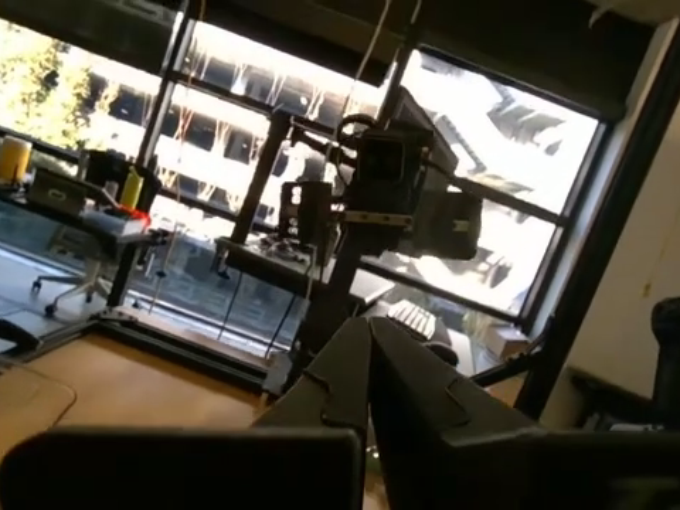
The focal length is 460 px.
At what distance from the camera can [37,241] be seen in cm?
328.7

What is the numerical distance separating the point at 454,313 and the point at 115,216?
257.5 centimetres

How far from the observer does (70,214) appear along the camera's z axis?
1.866m

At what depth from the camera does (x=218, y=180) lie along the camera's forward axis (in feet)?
11.100

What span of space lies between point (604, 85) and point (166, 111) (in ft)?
10.419

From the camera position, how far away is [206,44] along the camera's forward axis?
10.717 ft

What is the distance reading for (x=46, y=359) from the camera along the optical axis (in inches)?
24.23

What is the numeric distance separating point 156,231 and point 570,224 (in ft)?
9.725

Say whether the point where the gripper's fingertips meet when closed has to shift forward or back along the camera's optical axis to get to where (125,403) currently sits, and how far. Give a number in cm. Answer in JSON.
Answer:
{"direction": "forward", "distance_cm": 47.7}

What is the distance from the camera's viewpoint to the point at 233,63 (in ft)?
10.801

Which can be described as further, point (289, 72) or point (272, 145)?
point (289, 72)

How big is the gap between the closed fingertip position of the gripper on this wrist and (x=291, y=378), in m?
0.701

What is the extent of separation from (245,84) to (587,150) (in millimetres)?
2604

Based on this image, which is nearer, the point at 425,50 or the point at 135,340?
the point at 135,340

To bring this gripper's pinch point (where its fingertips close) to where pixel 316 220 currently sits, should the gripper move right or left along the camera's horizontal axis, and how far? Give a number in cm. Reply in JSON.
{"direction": "left", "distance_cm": 2.9}

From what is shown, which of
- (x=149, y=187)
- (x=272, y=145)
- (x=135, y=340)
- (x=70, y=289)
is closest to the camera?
(x=135, y=340)

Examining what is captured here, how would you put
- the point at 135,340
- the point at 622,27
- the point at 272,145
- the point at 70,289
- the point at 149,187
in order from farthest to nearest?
the point at 622,27 → the point at 70,289 → the point at 149,187 → the point at 272,145 → the point at 135,340

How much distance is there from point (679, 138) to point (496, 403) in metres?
3.940

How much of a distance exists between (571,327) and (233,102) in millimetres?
3083

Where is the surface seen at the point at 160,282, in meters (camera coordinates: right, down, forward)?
(-1.348, 0.208, 3.387)

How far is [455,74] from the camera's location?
344.5cm

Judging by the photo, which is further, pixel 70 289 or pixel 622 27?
pixel 622 27

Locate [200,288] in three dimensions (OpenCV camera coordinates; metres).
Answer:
(-1.049, 0.251, 3.398)

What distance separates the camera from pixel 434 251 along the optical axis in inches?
16.68

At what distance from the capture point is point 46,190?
1.876m

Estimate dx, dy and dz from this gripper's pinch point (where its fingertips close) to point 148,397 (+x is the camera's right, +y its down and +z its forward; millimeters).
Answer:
(-273, 178, 513)

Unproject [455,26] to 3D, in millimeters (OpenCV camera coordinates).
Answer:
(819, -1628, 3285)
